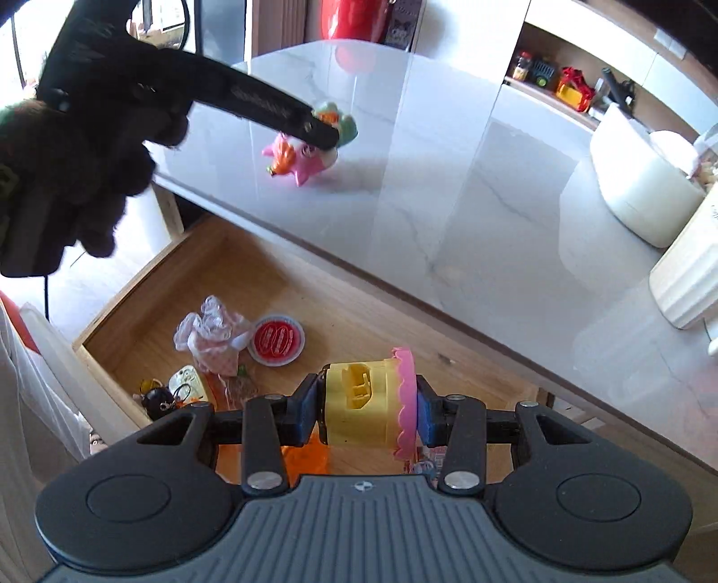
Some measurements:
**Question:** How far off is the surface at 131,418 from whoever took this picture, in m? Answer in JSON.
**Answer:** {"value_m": 0.227}

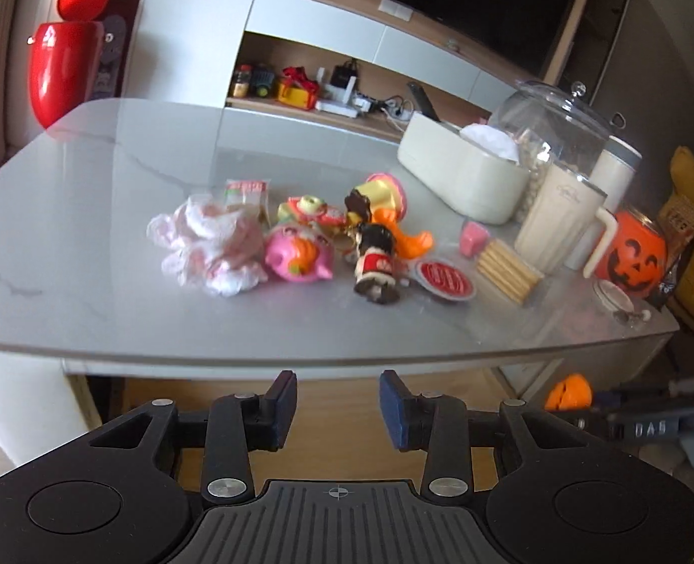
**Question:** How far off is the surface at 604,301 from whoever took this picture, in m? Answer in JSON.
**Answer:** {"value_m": 0.426}

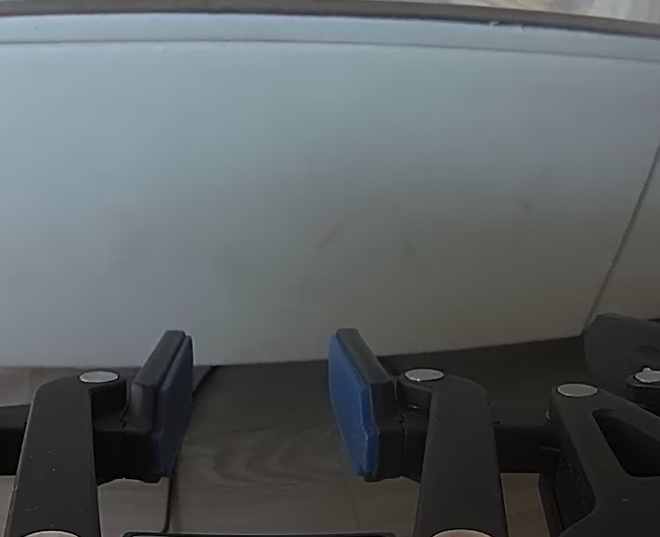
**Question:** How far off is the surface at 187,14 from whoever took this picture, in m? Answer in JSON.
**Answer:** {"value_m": 0.277}

